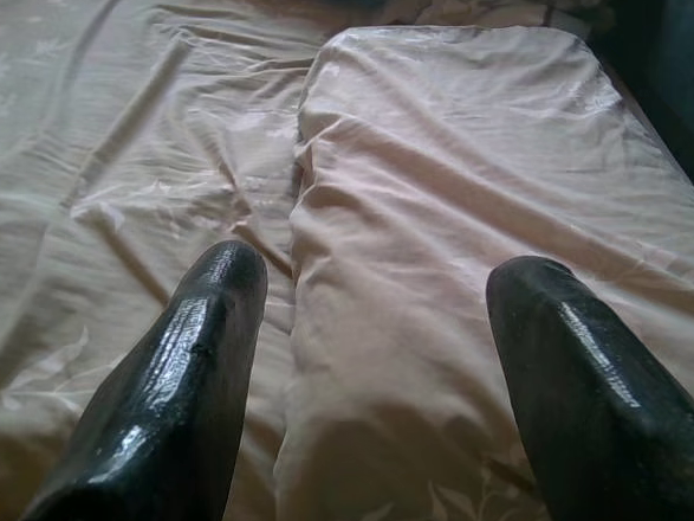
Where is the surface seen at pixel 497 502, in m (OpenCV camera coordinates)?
(0.094, 0.152, 0.301)

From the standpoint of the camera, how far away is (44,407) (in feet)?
1.175

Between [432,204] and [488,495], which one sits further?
[432,204]

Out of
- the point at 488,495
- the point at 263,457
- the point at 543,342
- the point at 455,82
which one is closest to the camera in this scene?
the point at 543,342

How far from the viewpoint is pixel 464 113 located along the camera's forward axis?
0.504 metres

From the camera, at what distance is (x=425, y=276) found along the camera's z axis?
343 millimetres

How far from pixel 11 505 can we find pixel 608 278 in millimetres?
461

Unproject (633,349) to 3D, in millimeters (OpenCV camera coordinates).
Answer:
(40, 13, 67)

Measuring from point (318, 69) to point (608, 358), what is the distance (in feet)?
2.064

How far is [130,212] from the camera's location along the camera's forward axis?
494 millimetres

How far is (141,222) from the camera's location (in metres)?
0.487

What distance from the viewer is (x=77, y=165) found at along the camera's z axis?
0.543 metres

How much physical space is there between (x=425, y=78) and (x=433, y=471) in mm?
433

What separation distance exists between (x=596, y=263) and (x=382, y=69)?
0.346m

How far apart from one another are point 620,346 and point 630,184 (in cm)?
42.4

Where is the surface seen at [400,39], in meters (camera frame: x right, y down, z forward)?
(0.070, -0.293, 0.624)

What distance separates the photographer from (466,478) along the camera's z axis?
0.294 m

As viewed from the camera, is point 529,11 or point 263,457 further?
point 529,11

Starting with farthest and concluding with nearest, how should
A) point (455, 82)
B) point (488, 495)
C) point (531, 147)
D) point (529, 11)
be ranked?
point (529, 11) → point (455, 82) → point (531, 147) → point (488, 495)

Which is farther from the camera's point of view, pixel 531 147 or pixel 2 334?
pixel 531 147

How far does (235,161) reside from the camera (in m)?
0.576

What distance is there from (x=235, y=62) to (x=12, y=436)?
60.1cm

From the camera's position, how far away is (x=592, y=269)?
0.347 m
